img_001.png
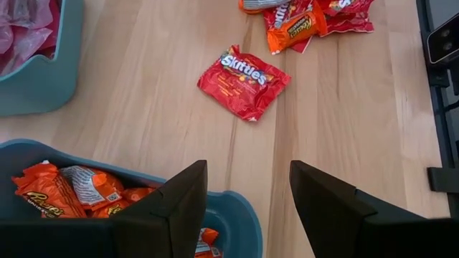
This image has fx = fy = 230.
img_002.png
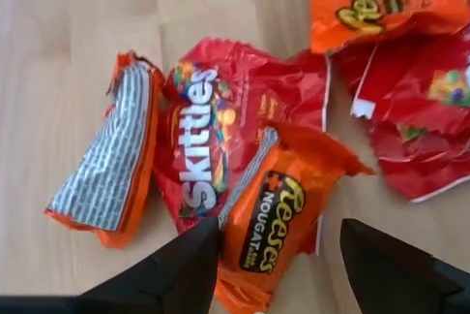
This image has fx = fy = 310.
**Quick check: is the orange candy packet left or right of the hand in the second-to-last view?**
left

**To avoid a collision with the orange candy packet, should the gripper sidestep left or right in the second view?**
left

